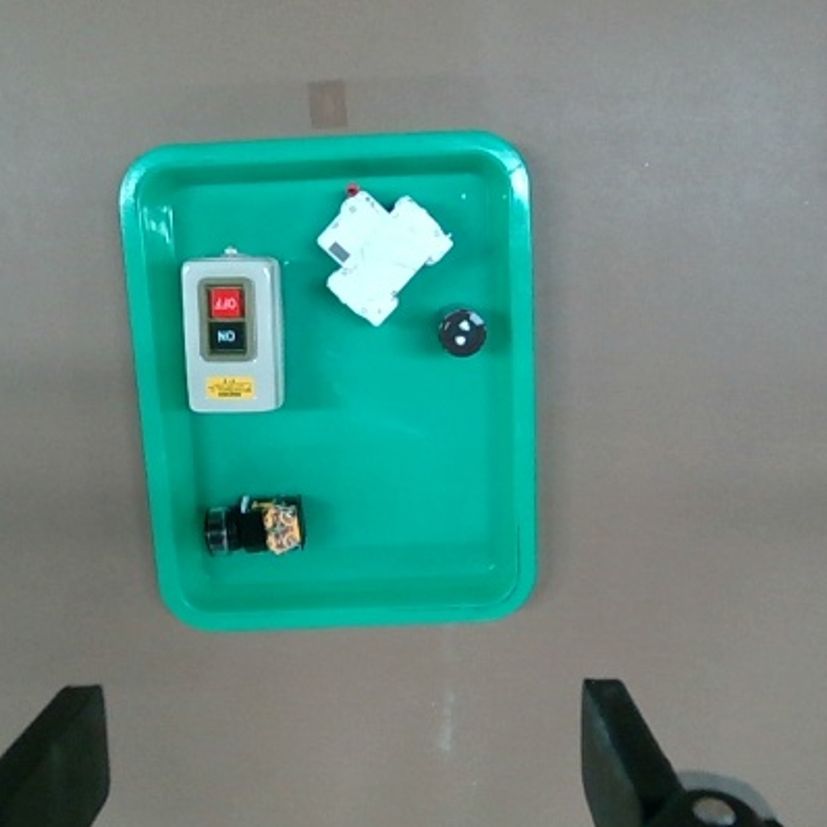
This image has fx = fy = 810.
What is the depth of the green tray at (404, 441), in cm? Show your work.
Real size ≈ 33.1 cm
Opposite edges: (322, 137), (341, 623)
Apparent size = sqrt((341 - 322)^2 + (623 - 137)^2) = 486 px
Distance = focal length * real size / apparent size = 810 * 33.1 / 486 = 55.2 cm
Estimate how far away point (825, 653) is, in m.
0.601
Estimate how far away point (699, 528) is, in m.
0.583
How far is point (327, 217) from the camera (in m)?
0.539
